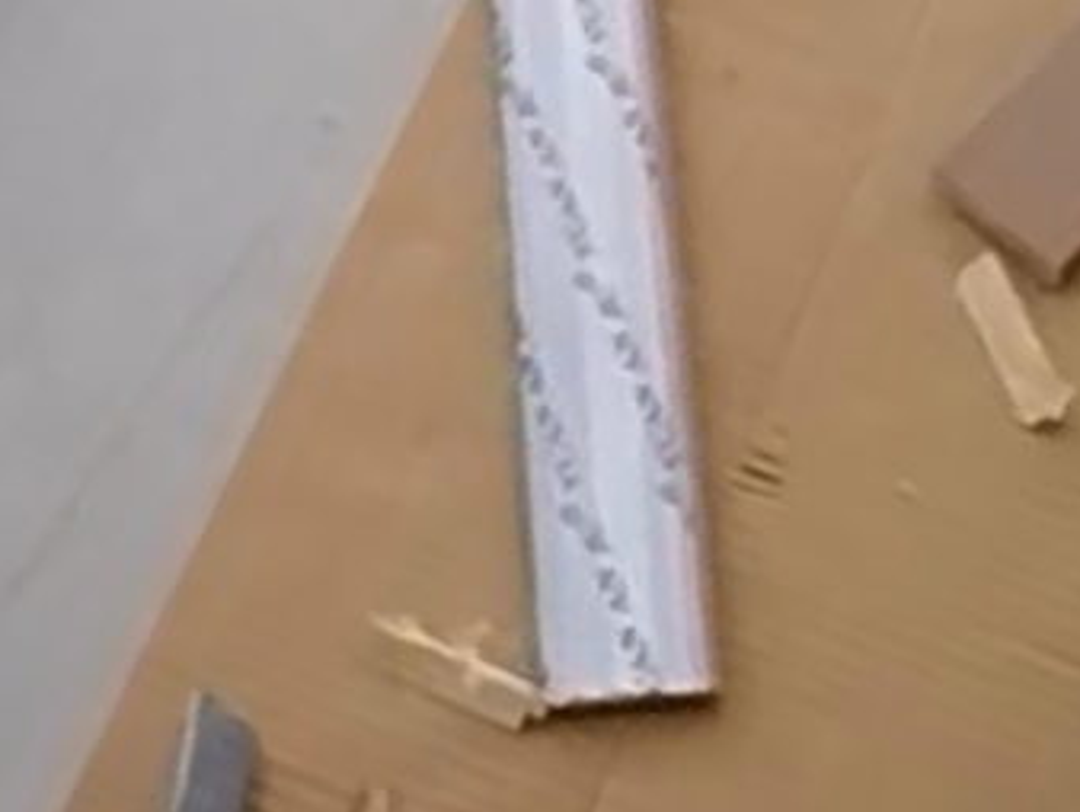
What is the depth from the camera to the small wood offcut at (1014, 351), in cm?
72.2
